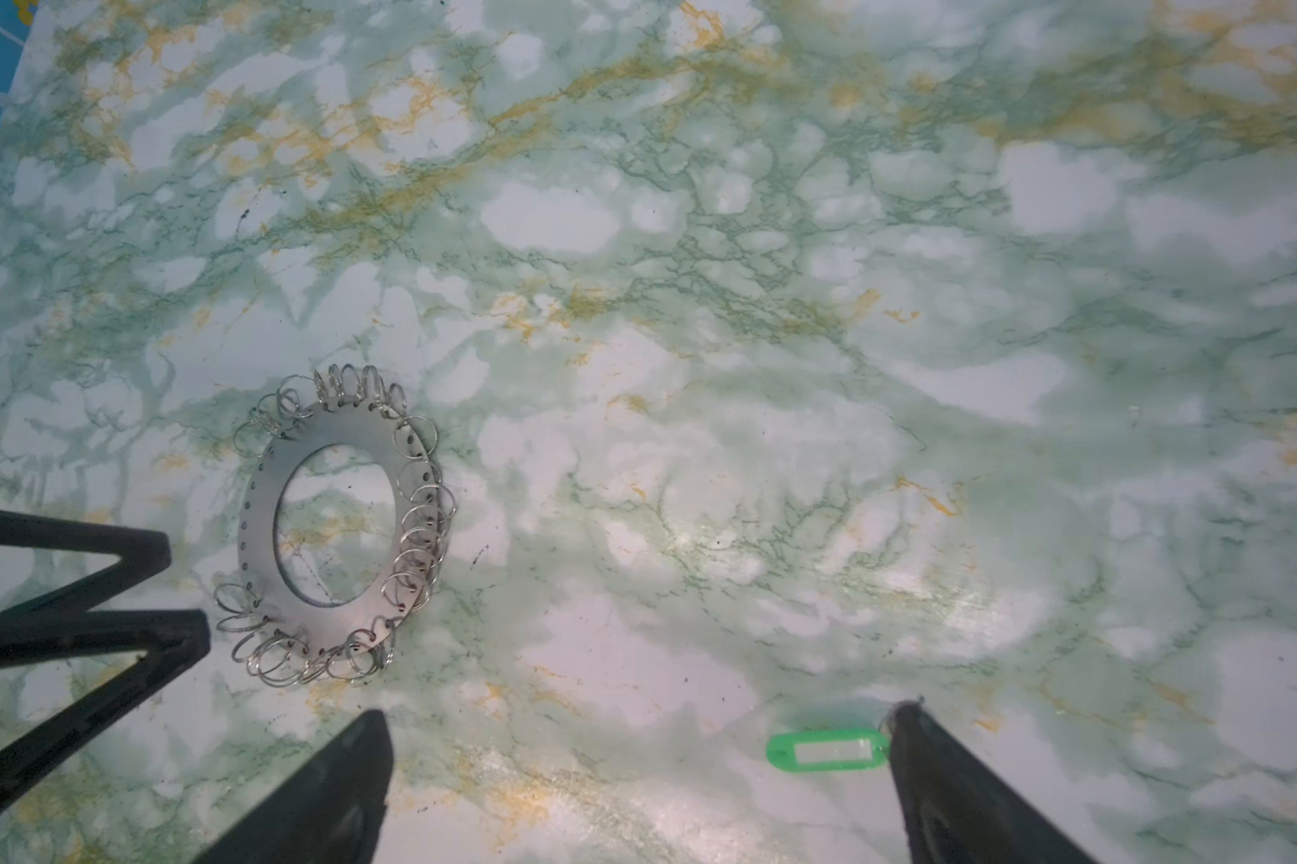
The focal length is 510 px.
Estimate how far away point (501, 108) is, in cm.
30.3
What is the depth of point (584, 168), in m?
0.283
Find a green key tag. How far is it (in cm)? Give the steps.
Position in the image: (825, 750)
Endpoints: (766, 753), (887, 747)
Size in pixels = sqrt((887 - 766)**2 + (753 - 747)**2) = 121 px
True size ~ 4.8 cm
Depth = focal length * true size / size in pixels = 510 * 4.8 / 121 = 20.2 cm
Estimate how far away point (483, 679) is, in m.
0.251
